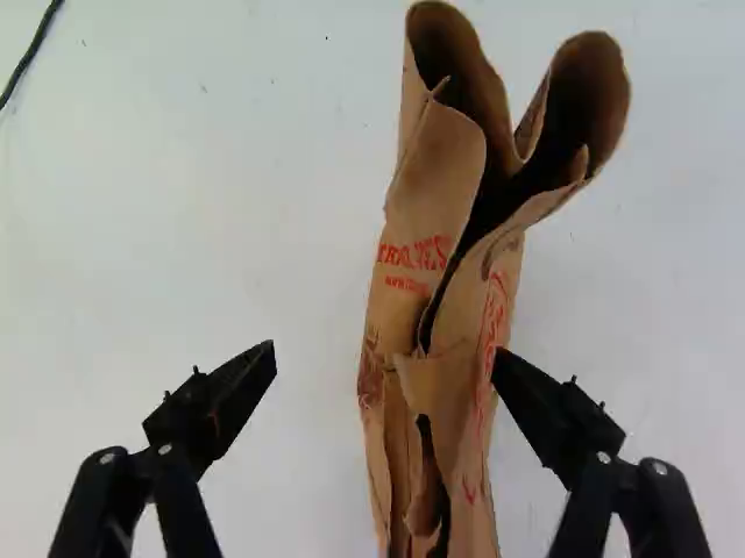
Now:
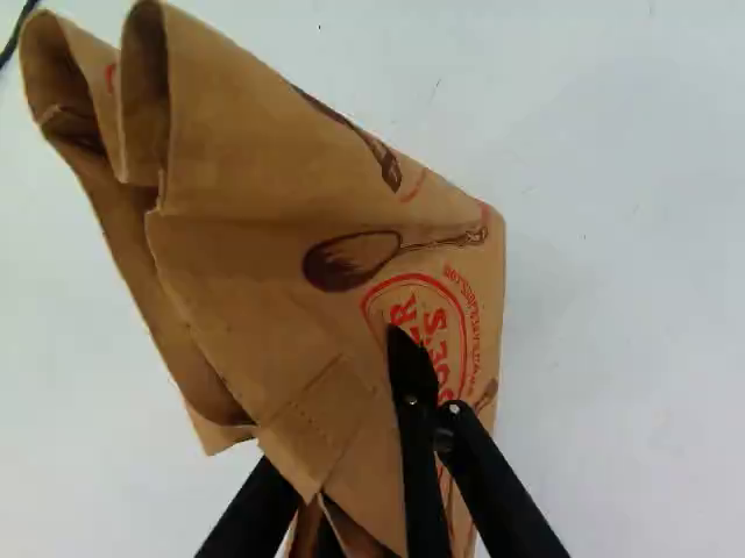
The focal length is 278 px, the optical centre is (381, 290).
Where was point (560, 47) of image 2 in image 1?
[550, 57]
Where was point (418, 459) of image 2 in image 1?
on the gripper
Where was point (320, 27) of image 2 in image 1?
[327, 38]
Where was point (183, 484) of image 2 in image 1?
hidden
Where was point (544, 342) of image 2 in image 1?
[533, 331]
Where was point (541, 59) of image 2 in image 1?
[532, 69]
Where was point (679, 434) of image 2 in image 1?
[659, 417]
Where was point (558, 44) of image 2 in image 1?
[548, 55]
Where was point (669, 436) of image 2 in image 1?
[651, 419]
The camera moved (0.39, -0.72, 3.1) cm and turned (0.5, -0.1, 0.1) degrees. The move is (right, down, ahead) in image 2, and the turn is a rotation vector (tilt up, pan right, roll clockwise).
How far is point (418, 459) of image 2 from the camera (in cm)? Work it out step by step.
Same point in image 1: it moves with the camera, so can't triangulate
Depth ≈ 10.1 cm
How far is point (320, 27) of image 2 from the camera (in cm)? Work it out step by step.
Same point in image 1: (327, 38)
Lens distortion: small
Without the rotation = (327, 38) rotated by (-0.5, 0.1, -0.1) degrees = (327, 43)
Shift in y = 43 - 27 = 16 px
Pixels from centre = 43 - 290 = -247 px
Depth = (focal length · move down - pixels from centre · move ahead) / shift = (278 · (-0.72) - (-247) · 3.1) / 16 = (-200.16 - (-765.7)) / 16 = 565.54 / 16 = 35.3 cm
